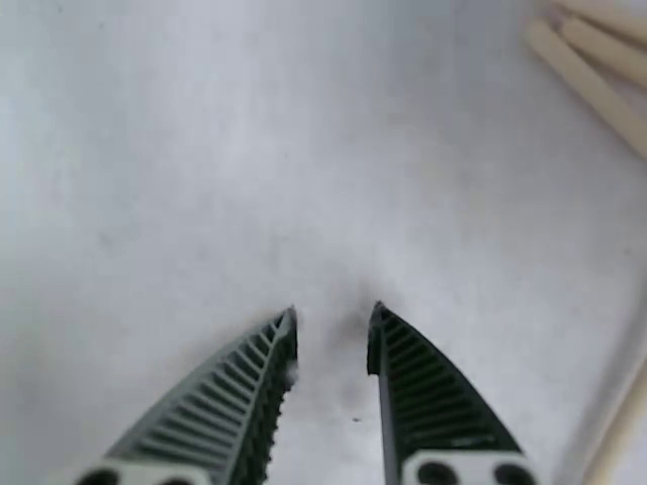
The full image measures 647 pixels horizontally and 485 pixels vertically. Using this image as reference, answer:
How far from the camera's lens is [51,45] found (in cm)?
13.5

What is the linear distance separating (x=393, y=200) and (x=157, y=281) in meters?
0.07

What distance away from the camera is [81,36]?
0.13 m

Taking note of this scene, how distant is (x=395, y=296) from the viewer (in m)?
0.13

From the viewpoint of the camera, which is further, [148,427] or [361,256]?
[361,256]

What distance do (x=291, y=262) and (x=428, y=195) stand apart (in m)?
0.04

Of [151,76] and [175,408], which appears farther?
[151,76]

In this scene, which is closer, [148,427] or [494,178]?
[148,427]

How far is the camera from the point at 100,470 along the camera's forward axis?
0.07 m

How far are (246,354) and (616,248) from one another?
97 millimetres

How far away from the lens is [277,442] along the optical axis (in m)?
0.14

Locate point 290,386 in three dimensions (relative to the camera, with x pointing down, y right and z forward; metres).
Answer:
(0.037, -0.008, 0.117)

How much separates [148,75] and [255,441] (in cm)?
10.4

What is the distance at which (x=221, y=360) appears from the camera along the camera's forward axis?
0.10 meters

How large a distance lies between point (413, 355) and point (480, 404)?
0.02 meters

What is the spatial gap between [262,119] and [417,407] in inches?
3.35

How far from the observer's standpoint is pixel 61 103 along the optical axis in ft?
0.45

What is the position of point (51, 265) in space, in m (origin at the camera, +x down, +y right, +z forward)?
(0.007, -0.084, 0.141)

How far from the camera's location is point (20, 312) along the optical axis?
144 mm

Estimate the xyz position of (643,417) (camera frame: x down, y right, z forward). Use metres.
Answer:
(0.046, 0.084, 0.120)

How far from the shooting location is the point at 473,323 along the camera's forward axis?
124 millimetres
